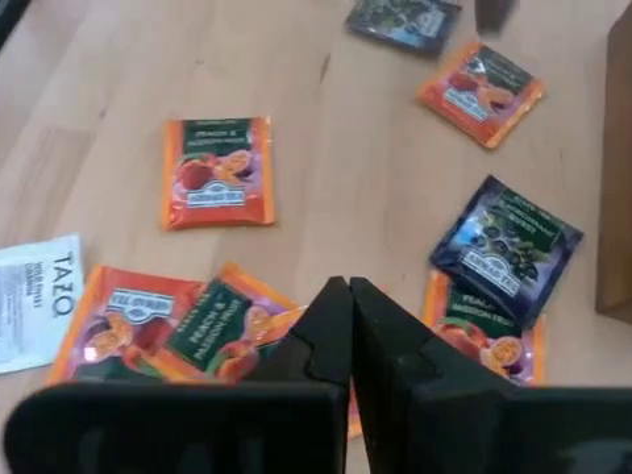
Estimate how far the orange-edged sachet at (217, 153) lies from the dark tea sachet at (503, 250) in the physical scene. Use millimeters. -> 178 mm
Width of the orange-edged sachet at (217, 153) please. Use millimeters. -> 64 mm
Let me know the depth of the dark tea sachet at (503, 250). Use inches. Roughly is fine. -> 10 in
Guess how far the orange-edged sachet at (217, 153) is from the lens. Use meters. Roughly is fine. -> 0.26 m
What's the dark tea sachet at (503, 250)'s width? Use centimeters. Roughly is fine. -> 6 cm
